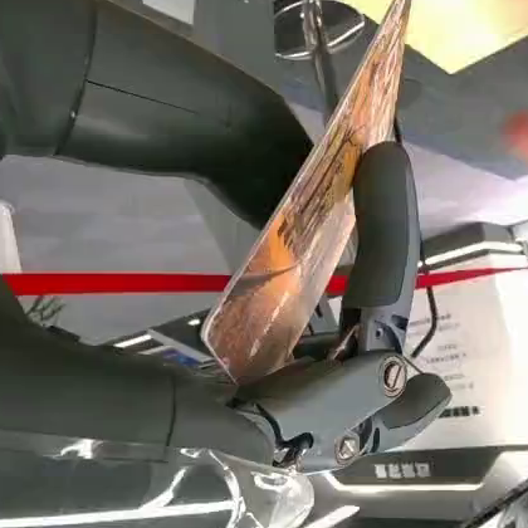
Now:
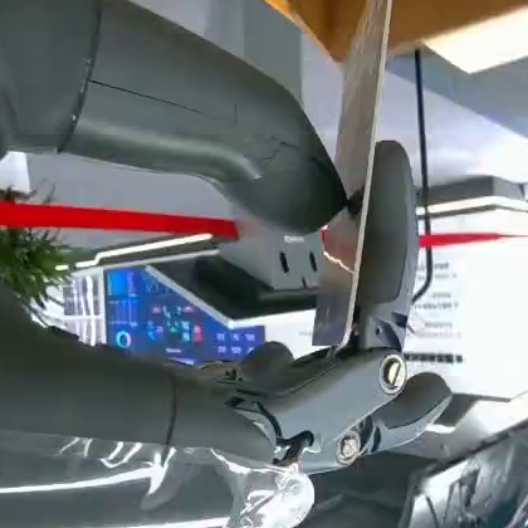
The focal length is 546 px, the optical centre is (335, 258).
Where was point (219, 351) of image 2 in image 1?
hidden
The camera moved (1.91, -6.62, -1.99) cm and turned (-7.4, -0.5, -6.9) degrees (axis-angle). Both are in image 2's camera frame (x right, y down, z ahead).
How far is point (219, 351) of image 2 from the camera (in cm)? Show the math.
Same point in image 1: hidden, so can't triangulate
Depth: about 729.6 cm
